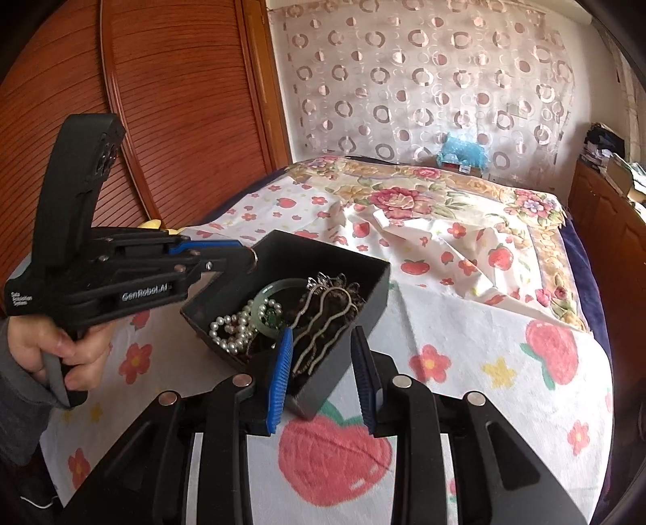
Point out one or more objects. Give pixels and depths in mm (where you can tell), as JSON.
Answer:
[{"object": "wooden wardrobe", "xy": [182, 101], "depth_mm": 678}, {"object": "silver wavy hairpin", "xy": [323, 324], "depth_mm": 202}, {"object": "pale green bangle", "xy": [258, 304]}, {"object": "pearl string", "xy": [232, 331]}, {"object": "black open box", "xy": [365, 279], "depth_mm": 208}, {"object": "strawberry-print sheet", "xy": [485, 364], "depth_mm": 166}]

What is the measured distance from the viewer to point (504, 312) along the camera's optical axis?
0.648 feet

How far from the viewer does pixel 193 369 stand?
0.657 ft

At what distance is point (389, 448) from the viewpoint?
5.33 inches

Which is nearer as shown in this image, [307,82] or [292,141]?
[307,82]

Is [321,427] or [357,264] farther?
[357,264]

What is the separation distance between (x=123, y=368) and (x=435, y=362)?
32.3 centimetres

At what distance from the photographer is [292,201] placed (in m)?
0.957

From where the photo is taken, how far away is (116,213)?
631mm

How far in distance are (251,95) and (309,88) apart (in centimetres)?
100.1

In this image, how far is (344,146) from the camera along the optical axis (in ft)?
6.290

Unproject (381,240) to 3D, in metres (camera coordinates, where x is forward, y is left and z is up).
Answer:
(0.742, -0.183, 0.099)

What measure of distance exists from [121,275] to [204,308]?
113 mm

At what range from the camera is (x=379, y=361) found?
0.294ft

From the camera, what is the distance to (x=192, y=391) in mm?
183

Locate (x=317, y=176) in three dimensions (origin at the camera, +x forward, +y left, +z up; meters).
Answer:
(1.141, 0.023, 0.465)

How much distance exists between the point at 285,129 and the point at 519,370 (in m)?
2.351

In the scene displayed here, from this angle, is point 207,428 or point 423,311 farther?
point 423,311
